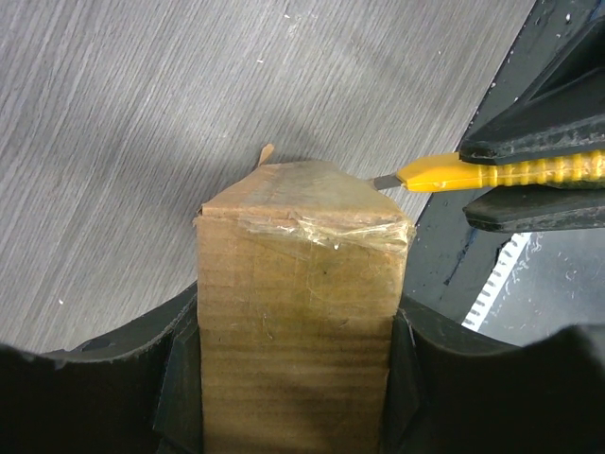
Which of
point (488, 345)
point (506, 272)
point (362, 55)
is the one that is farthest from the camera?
point (506, 272)

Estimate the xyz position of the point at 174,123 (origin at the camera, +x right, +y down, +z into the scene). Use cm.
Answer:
(-8.3, -6.8, 23.7)

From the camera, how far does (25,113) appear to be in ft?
0.69

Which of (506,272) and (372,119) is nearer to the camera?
(372,119)

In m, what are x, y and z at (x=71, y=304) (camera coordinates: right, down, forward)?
(-0.152, 0.049, 0.240)

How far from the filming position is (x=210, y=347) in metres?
0.10

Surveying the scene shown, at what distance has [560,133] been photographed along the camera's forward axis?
3.59 inches

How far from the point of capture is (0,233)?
219 millimetres

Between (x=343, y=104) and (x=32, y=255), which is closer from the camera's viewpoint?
(x=32, y=255)

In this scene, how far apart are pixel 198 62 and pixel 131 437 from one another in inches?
8.83

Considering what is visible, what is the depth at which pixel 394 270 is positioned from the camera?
91mm

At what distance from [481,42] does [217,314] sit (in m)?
0.32

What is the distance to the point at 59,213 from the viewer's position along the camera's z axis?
226mm

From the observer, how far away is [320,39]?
0.26 meters

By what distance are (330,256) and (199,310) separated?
3.5 cm

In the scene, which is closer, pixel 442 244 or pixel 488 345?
pixel 488 345

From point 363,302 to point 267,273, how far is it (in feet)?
0.08

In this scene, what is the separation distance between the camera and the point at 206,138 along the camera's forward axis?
24.5cm

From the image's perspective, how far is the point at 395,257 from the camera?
0.09 m

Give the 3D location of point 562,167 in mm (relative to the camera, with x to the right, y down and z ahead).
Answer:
(69, -16, 97)

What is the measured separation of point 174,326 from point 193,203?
17.6cm

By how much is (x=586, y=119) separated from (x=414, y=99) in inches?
8.43

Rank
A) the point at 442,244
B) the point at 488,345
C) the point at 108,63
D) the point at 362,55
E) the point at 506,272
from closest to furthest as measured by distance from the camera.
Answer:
1. the point at 488,345
2. the point at 108,63
3. the point at 362,55
4. the point at 442,244
5. the point at 506,272
